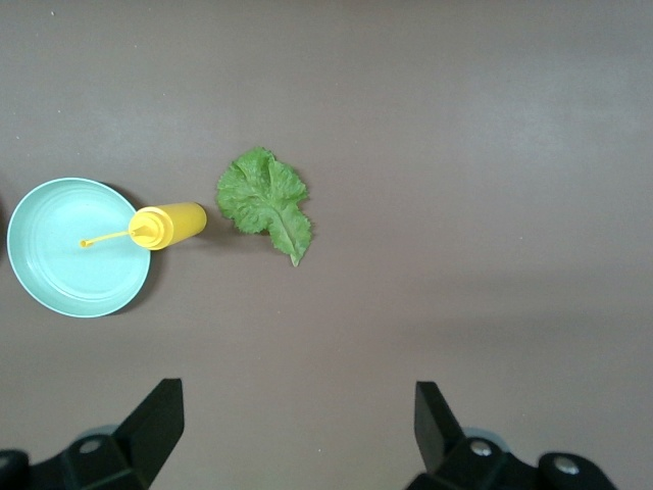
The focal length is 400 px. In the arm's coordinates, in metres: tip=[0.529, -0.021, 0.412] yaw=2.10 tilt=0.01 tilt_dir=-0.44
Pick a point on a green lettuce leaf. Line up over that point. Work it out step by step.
Green lettuce leaf: at (261, 191)
Where the gripper would land: (320, 253)
Offset right in the image ~ -0.081 m
Offset up in the image ~ 0.090 m
Image right, in the arm's axes = (cos(yaw), sin(yaw)) = (cos(2.10), sin(2.10)) = (-0.505, 0.863)
Image up, in the arm's axes = (-sin(yaw), cos(yaw)) = (-0.863, -0.505)
Move = offset right * image right + offset up * image up = -0.081 * (-0.505, 0.863) + 0.090 * (-0.863, -0.505) = (-0.037, -0.115) m
Goal = tip + move = (0.529, -0.021) + (-0.037, -0.115) = (0.492, -0.136) m
Distance to move = sqrt((-0.037)**2 + (-0.115)**2) = 0.121 m
Lined up already (within 0.02 m)? 0.121 >= 0.02, so no
